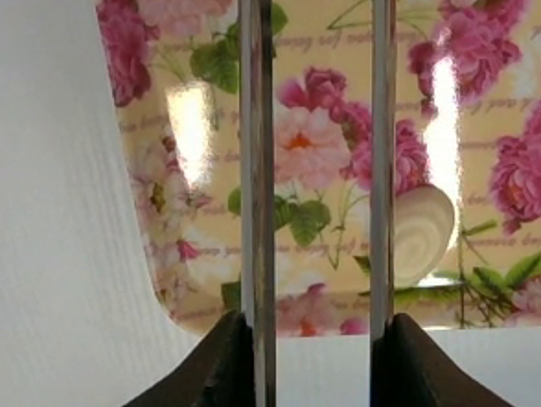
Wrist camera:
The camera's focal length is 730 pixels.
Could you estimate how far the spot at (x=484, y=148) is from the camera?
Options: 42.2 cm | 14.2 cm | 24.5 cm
24.5 cm
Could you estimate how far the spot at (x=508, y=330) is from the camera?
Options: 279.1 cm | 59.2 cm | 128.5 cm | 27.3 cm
27.3 cm
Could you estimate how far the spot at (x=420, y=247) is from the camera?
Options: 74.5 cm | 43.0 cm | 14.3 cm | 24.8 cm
24.8 cm
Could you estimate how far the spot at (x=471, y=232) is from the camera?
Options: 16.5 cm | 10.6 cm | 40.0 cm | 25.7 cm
25.7 cm
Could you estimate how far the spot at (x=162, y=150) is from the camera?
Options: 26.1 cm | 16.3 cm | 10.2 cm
26.1 cm
